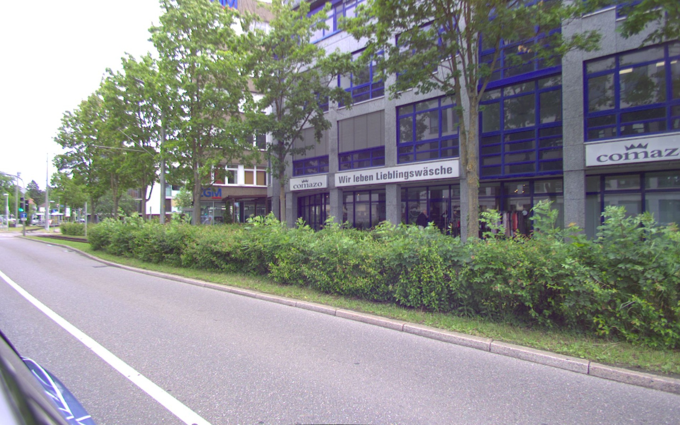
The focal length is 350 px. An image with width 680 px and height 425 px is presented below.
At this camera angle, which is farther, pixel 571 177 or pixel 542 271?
pixel 571 177

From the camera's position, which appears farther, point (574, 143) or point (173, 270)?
point (574, 143)

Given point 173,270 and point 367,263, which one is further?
point 173,270

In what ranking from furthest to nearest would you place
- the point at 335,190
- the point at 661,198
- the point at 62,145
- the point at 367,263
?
the point at 62,145 → the point at 335,190 → the point at 661,198 → the point at 367,263

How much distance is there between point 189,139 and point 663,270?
21.0m

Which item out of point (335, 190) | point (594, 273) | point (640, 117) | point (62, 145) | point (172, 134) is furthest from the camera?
point (62, 145)

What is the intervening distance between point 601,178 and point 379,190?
10.5 m

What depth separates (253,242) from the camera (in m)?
8.63

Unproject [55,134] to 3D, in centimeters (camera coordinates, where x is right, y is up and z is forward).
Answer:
(-2697, 726, 3414)

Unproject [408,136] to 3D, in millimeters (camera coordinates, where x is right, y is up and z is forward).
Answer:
(3911, 3807, 18602)

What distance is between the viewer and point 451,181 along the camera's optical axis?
18.0m

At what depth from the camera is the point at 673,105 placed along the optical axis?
35.6 ft

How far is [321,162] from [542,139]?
11.2 meters

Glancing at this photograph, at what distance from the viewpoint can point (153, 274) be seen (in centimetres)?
1022

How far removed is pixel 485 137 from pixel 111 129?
25.6 metres

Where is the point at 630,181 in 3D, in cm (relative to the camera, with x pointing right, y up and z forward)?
(1138, 111, 1360)

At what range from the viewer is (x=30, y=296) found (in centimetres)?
704

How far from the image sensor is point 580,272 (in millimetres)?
4092

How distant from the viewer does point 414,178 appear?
638 inches

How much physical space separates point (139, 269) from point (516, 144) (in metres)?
14.5

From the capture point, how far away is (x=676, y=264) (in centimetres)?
378

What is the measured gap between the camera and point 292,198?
72.2ft

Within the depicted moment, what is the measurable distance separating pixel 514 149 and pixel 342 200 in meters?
8.98
